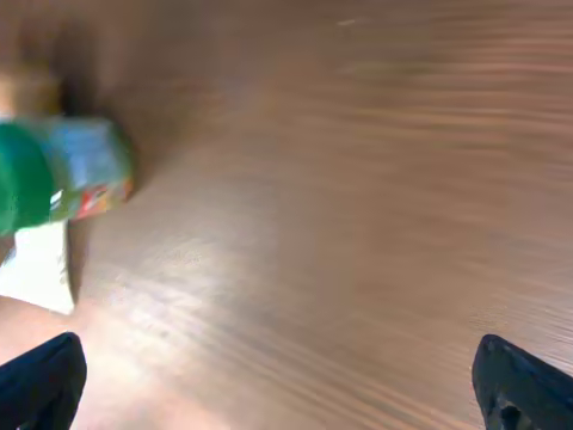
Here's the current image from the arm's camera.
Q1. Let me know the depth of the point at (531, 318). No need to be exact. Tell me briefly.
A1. 17 centimeters, roughly.

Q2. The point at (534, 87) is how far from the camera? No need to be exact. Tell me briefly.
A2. 15 centimeters from the camera.

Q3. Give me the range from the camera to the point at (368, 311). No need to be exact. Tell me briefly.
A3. The point at (368, 311) sits about 21 centimeters away.

